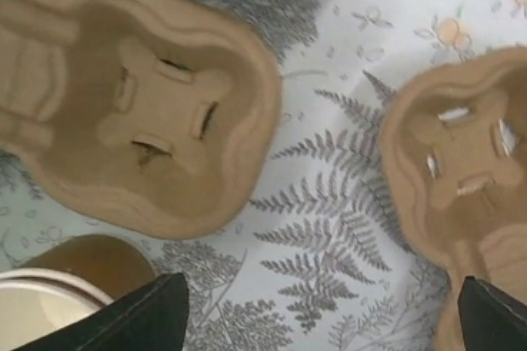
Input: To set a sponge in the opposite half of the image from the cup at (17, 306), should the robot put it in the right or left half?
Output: Right.
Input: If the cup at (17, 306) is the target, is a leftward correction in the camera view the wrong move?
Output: No.
